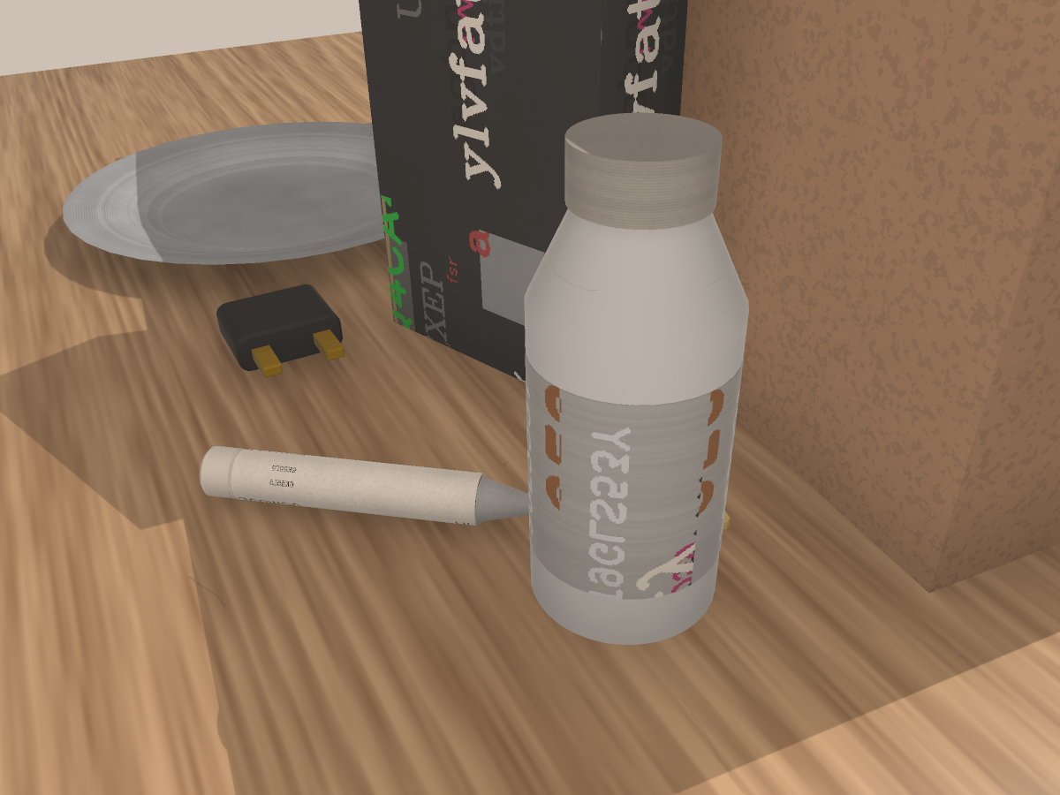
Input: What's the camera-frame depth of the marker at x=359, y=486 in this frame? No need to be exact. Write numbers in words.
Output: Two hundred fifty-seven millimetres.
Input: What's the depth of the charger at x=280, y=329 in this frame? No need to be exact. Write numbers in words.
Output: Three hundred twenty-nine millimetres.
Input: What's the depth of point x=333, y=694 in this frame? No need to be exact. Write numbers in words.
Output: Two hundred thirteen millimetres.
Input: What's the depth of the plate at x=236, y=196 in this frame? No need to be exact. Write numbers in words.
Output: Four hundred sixty-four millimetres.
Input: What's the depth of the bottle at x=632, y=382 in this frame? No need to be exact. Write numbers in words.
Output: One hundred eighty-four millimetres.
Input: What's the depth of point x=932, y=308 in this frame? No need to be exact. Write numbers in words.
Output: Two hundred thirteen millimetres.
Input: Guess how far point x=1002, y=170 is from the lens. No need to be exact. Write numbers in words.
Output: One hundred eighty-seven millimetres.
